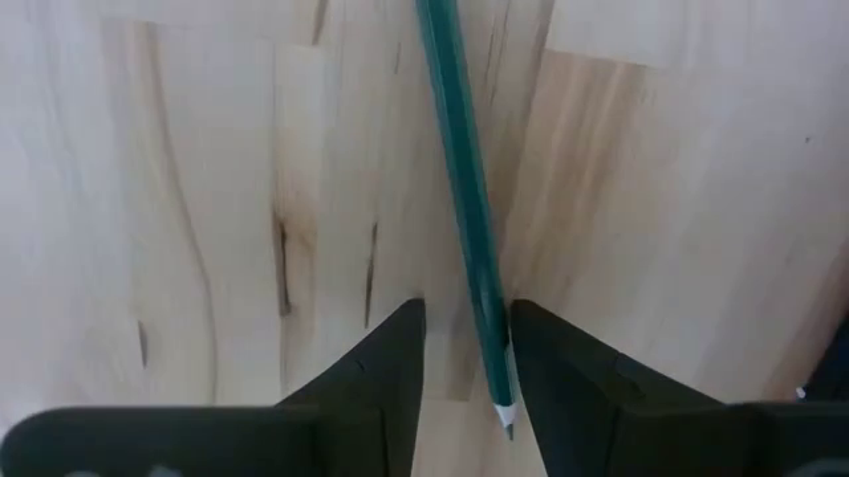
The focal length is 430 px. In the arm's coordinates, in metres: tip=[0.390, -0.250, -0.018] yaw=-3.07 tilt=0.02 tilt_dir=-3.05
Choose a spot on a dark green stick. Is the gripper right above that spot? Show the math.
Dark green stick: pixel (464, 172)
Spot straight below the gripper: (466, 314)
Gap right in the image ≈ -0.002 m
Gap up in the image ≈ 0.038 m
Image right, in the arm's axes = (cos(yaw), sin(yaw)) = (cos(-3.07), sin(-3.07)) = (-0.997, -0.072)
Image up, in the arm's axes = (-sin(yaw), cos(yaw)) = (0.072, -0.997)
Move = gap right × image right + gap up × image up = -0.002 × (-0.997, -0.072) + 0.038 × (0.072, -0.997) = (0.005, -0.038) m
New position = tip + move = (0.390, -0.250) + (0.005, -0.038) = (0.395, -0.288) m
Distance to move = √(0.005² + (-0.038)²) = 0.038 m
Lined up (within 0.02 m)? 0.038 ≥ 0.02, so no
